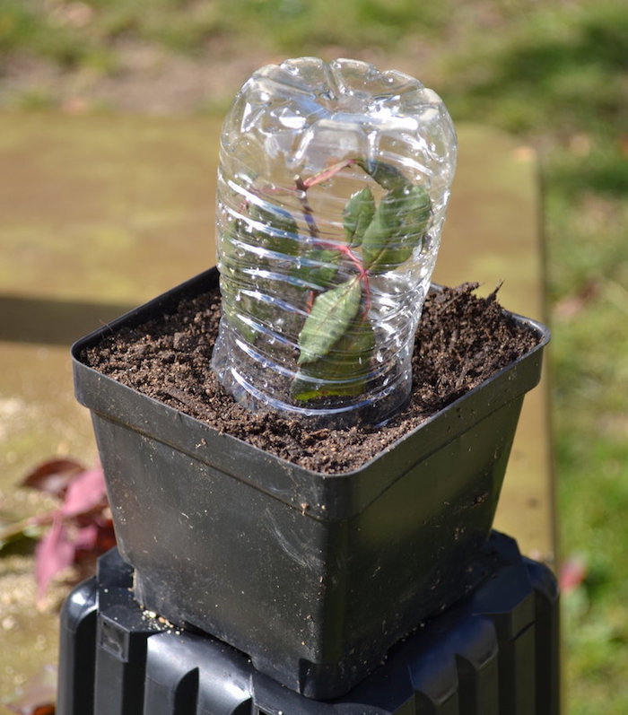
The estimated length of the cut plastic bottle at 327,235 is 13.6 cm.
From the image, the width of the square plastic pot at 299,520 is estimated at 14.0 cm.
The cut plastic bottle at 327,235 has a width of 8.4 cm.
The camera's distance to the black ribbed plastic container at 408,683 comes out to 65.9 cm.
